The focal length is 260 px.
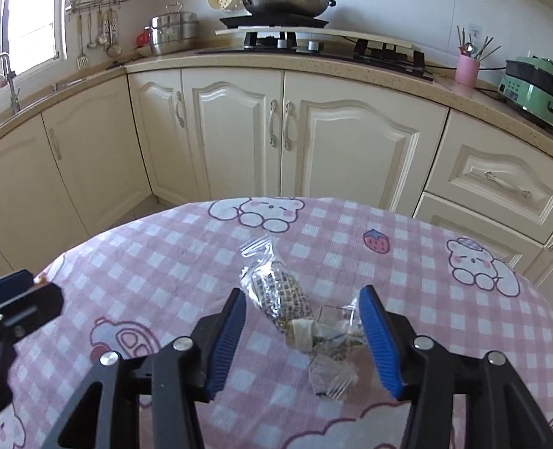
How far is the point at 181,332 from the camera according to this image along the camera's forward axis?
0.450 feet

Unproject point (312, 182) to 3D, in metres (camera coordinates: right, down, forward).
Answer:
(0.101, -0.119, 0.734)

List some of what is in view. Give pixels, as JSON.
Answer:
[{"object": "crumpled clear plastic wrapper", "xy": [299, 317]}]

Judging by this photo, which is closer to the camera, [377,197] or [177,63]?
[377,197]

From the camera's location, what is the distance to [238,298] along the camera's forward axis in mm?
108

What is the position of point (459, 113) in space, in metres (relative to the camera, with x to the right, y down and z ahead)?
(0.373, -0.235, 0.410)

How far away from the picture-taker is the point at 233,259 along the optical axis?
0.586 ft

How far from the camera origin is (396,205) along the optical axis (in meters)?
0.625

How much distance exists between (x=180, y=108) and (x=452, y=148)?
0.859 meters

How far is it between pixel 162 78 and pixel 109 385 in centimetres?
101.0

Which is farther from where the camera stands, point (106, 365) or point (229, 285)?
point (229, 285)

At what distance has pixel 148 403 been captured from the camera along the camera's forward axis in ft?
0.338

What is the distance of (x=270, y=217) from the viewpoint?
211mm

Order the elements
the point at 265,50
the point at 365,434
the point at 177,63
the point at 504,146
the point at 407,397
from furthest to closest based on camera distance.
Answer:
the point at 177,63 → the point at 265,50 → the point at 504,146 → the point at 365,434 → the point at 407,397

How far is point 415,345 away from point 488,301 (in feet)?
0.440

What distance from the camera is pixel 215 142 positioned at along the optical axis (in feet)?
2.768

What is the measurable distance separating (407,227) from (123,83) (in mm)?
1216

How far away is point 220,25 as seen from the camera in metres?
1.083
